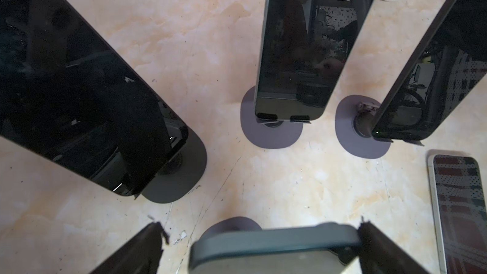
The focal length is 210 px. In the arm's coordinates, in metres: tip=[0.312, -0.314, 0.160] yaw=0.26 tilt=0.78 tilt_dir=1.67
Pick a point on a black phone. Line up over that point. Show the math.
Black phone: pixel (52, 90)
Going straight down, the gripper lands at: (257, 237)
Error right in the picture ≈ -0.116 m
Error up in the picture ≈ 0.071 m
Picture right, in the arm's axes = (cos(yaw), sin(yaw)) = (cos(0.26), sin(0.26)) = (0.966, 0.257)
Picture up, in the arm's axes = (-sin(yaw), cos(yaw)) = (-0.257, 0.966)
Move = error right × picture right + error up × picture up = -0.116 × (0.966, 0.257) + 0.071 × (-0.257, 0.966) = (-0.130, 0.039) m
Target = tip + move = (0.312, -0.314) + (-0.130, 0.039) = (0.182, -0.275) m
Distance to move = √((-0.130)² + 0.039²) = 0.136 m
Already lined up (within 0.02 m)? 0.136 ≥ 0.02, so no
